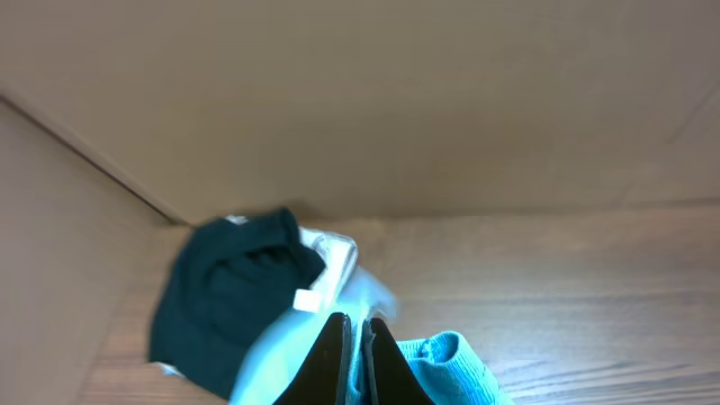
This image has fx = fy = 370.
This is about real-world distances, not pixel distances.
Input: The spot at column 424, row 196 is how far from the spot at column 42, row 65? Answer in a sentence.
Output: A string stretched from the spot at column 42, row 65 to the spot at column 424, row 196 would measure 21.1 in.
Input: Find the distance between the spot at column 105, row 223 and the camera. Answer in a sentence.
Output: In camera coordinates, the spot at column 105, row 223 has a depth of 26.1 in.
Input: Give me the depth of the spot at column 173, row 363. Answer in a sentence.
Output: The camera is separated from the spot at column 173, row 363 by 18.8 in.
